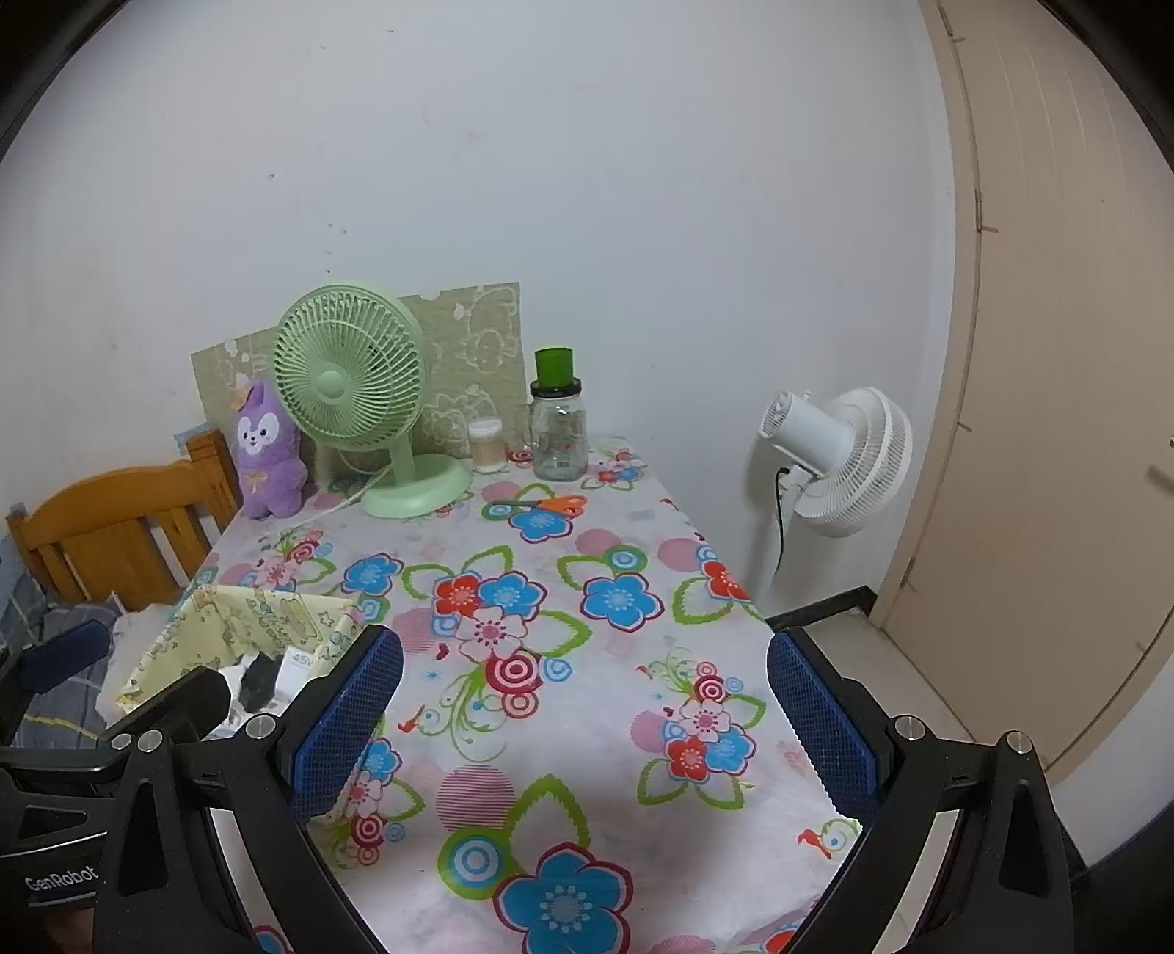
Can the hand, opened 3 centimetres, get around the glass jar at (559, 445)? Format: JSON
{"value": false}
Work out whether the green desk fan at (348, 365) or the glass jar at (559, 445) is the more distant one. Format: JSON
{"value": "glass jar"}
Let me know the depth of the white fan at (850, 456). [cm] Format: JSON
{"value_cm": 68.0}
